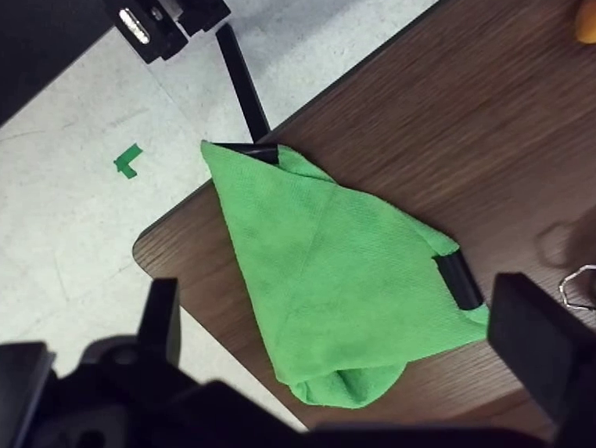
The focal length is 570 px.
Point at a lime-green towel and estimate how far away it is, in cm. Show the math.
Location: (357, 312)
Opposite edges: (247, 286), (428, 226)
Size in the image = √((428 − 247)² + (286 − 226)²) = 191 px
Physical size ≈ 14.3 cm
Distance from the camera = focal length × physical size ÷ size in the image = 570 × 14.3 ÷ 191 = 42.7 cm
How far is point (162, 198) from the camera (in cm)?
129.8
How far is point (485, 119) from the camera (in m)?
0.360
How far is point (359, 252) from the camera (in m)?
0.424
